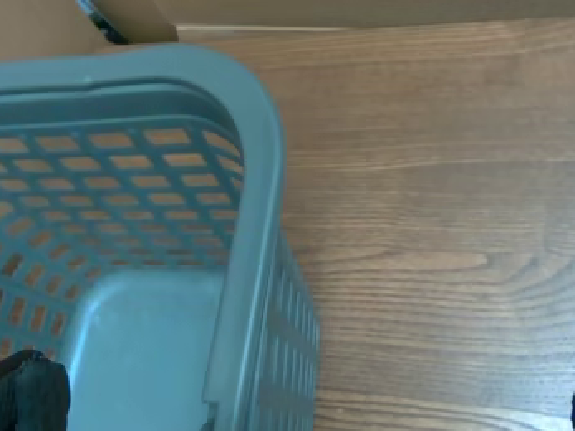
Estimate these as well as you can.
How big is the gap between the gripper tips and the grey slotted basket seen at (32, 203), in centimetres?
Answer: 35.5
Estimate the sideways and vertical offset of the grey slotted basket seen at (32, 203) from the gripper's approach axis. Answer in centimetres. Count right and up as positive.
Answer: [-20.3, -10.3]
